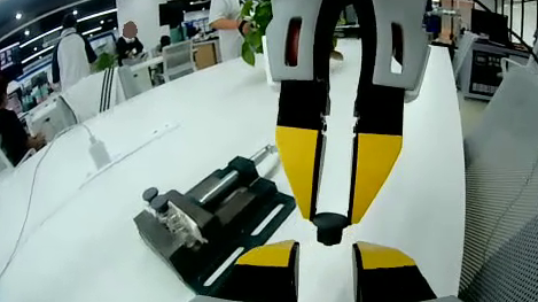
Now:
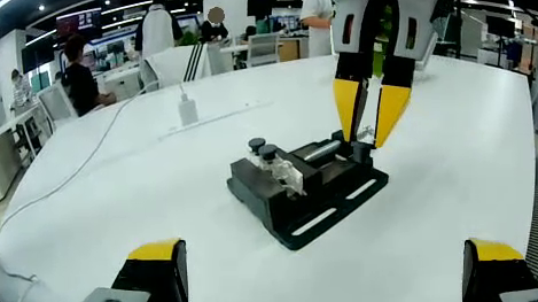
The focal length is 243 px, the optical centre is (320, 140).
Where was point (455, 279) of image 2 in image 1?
out of view
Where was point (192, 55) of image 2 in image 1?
[104, 83]
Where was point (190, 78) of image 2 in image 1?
[106, 107]
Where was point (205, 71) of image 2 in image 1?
[119, 97]
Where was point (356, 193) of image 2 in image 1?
[261, 226]
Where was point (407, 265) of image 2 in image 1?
[325, 300]
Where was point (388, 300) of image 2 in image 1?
out of view
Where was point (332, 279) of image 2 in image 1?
out of view
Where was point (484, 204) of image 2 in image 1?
[407, 211]
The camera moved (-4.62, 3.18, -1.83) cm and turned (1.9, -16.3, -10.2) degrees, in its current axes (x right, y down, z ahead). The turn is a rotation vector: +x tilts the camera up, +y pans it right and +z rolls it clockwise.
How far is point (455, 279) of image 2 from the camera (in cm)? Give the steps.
In image 1: out of view, so can't triangulate
Estimated depth ≈ 15.1 cm
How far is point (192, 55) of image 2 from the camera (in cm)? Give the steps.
In image 1: (104, 83)
Lens distortion: too large to triangulate
Estimated depth ≈ 104.5 cm
